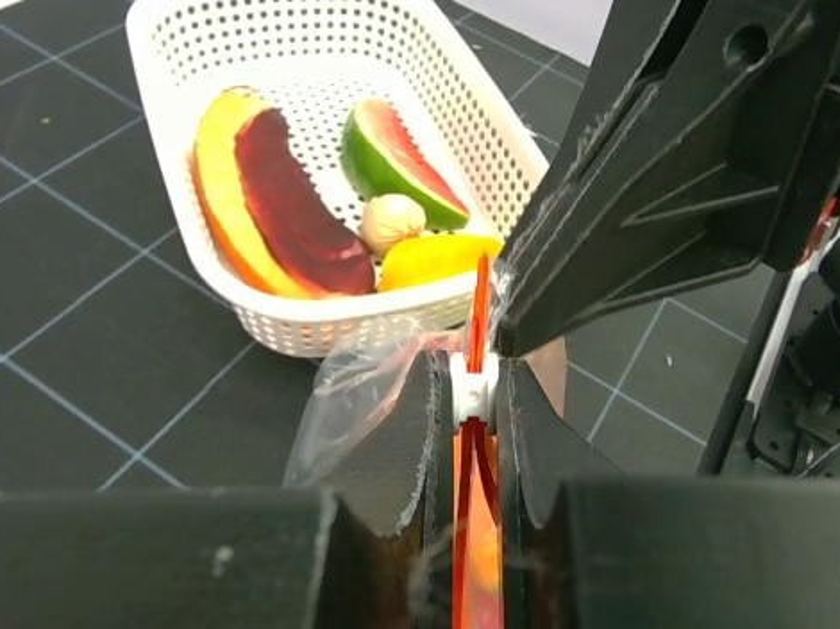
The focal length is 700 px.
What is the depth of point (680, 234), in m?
0.178
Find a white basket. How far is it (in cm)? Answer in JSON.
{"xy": [322, 36], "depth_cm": 62.1}
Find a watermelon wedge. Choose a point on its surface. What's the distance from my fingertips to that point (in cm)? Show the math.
Where the fingertips would meet: at (477, 375), depth ≈ 14.9 cm
Watermelon wedge: at (381, 161), depth ≈ 51.8 cm
Ahead = object depth - fingertip depth = 51.8 - 14.9 = 36.9 cm
Right of the fingertips ≈ -7.9 cm
Down from the fingertips ≈ -11.3 cm
Distance = sqrt(ahead^2 + right^2 + down^2) = sqrt(36.9^2 + (-7.9)^2 + (-11.3)^2) = 39.4 cm
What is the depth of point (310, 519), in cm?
3.4
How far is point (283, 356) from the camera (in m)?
0.452
